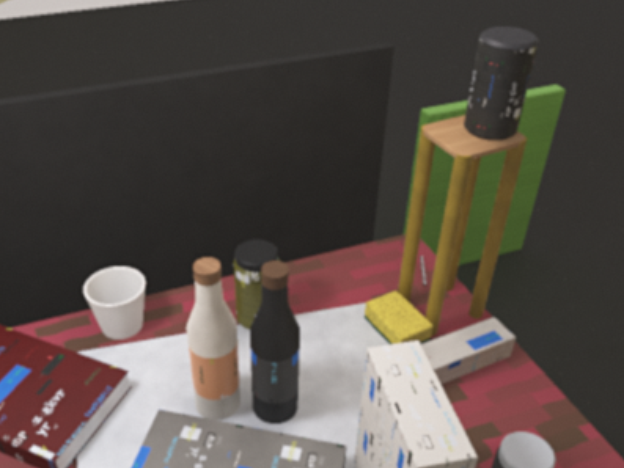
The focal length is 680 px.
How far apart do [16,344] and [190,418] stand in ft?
0.925

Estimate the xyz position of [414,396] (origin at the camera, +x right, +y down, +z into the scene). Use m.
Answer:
(0.098, 0.157, 0.655)

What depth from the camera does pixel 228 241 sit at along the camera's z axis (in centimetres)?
125.7

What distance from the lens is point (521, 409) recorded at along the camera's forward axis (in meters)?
0.898

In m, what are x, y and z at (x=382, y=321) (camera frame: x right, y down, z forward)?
(0.101, 0.126, 0.979)

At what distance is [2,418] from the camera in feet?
2.664

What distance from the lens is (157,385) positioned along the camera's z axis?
35.62 inches

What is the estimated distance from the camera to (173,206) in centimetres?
116.7

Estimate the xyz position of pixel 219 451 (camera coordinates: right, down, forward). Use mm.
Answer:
(-109, 255, 787)

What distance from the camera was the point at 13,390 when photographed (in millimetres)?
848

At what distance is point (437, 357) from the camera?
2.998ft

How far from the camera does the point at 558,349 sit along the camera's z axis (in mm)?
2204

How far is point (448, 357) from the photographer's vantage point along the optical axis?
914mm
